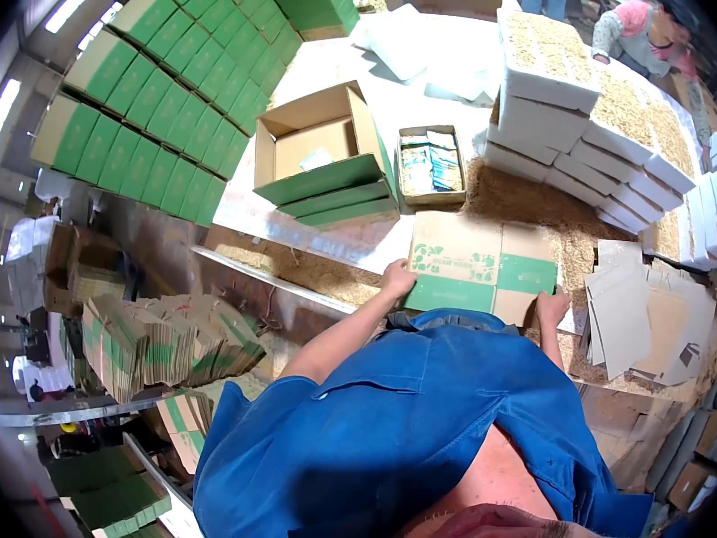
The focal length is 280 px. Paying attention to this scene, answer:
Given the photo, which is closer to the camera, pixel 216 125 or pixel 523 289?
pixel 523 289

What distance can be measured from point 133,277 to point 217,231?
1724mm

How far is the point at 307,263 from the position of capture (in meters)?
0.987

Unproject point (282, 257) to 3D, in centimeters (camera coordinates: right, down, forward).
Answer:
(-28.4, -4.3, 100.5)

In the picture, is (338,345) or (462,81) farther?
(462,81)

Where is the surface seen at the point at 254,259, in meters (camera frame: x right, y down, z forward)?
(-0.403, -0.037, 1.012)

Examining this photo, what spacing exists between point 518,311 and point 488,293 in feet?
0.314

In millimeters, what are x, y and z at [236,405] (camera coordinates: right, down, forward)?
(-151, 169, 287)

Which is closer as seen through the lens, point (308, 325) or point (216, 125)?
point (216, 125)

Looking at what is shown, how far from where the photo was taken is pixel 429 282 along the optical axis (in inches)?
28.22

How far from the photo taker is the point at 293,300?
1.611 m

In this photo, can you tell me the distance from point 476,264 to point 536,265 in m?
0.179

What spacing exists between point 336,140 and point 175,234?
6.759ft

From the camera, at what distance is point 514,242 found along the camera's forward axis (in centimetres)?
66.3

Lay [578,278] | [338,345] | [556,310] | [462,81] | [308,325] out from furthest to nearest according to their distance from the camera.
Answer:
[308,325], [462,81], [578,278], [556,310], [338,345]

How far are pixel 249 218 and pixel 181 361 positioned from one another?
74.0 centimetres

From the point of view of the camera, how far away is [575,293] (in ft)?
1.927

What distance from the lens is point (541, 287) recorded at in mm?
626

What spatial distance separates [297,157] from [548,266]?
0.704 metres

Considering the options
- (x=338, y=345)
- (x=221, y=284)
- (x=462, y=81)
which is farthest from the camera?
(x=221, y=284)

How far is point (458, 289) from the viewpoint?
696 mm

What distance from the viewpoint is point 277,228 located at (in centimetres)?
88.3

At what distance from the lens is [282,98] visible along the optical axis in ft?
3.168
